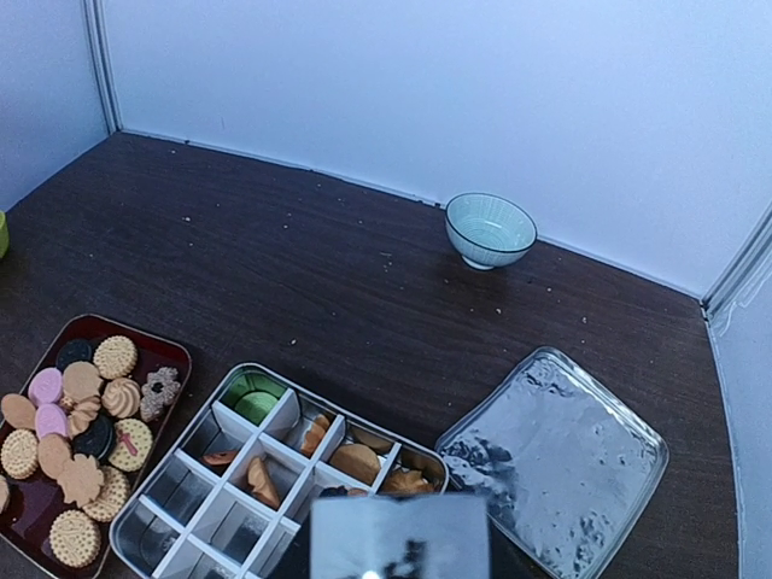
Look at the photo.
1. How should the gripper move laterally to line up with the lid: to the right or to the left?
Right.
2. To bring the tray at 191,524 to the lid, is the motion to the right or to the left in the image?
Right.
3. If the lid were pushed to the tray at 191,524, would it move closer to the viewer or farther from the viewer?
Closer.
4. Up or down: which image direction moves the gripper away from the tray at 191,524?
Up.
